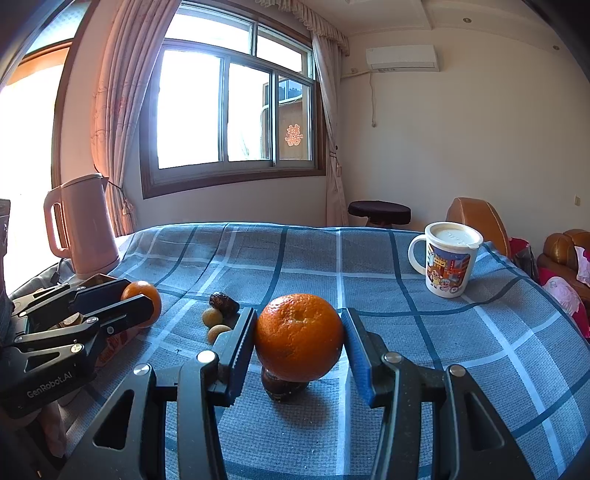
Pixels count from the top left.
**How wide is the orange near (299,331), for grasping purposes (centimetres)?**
Probably around 4.2 centimeters.

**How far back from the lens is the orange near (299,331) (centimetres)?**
Roughly 9.7 centimeters.

